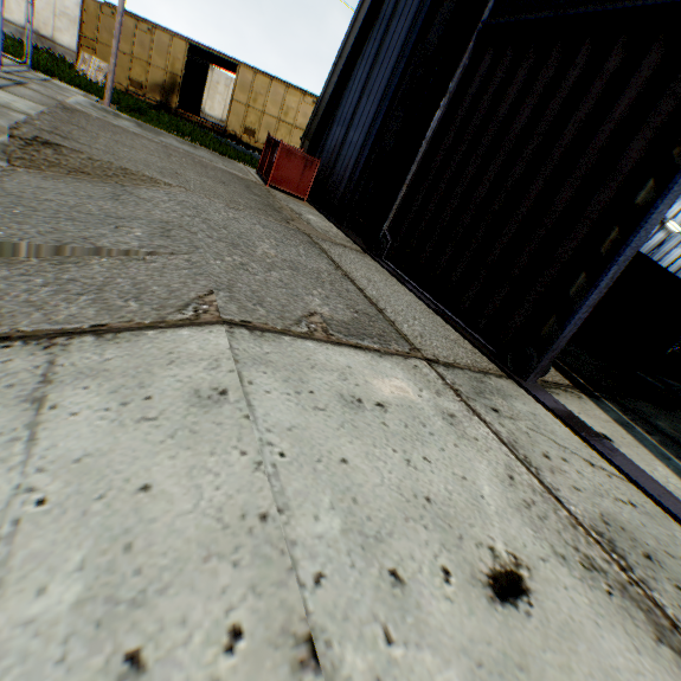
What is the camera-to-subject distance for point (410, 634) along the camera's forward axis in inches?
57.9

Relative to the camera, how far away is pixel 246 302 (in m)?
3.55

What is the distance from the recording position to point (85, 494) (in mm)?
1686

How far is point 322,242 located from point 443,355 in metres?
3.85

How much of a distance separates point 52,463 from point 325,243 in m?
6.20

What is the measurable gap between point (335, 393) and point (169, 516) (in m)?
1.41

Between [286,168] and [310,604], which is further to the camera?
[286,168]

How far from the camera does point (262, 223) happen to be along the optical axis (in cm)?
661

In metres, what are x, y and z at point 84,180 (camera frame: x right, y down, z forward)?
(-3.64, -2.27, 5.58)

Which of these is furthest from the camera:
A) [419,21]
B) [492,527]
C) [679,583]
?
[419,21]

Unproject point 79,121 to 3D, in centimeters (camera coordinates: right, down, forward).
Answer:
(-499, -419, 753)

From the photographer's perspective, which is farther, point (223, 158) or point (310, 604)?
point (223, 158)

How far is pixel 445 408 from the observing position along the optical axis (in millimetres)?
3363

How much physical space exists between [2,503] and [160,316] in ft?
5.35

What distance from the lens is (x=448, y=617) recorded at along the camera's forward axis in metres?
1.60

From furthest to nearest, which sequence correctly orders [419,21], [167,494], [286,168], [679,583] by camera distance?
1. [286,168]
2. [419,21]
3. [679,583]
4. [167,494]

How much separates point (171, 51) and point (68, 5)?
898cm

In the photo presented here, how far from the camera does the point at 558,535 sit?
2.41 metres

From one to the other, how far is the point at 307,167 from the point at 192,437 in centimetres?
1026

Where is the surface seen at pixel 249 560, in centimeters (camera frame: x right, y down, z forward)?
(-37, 89, 152)

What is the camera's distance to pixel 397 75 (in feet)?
29.9

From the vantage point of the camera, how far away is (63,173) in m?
5.66

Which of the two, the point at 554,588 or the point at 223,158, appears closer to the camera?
the point at 554,588
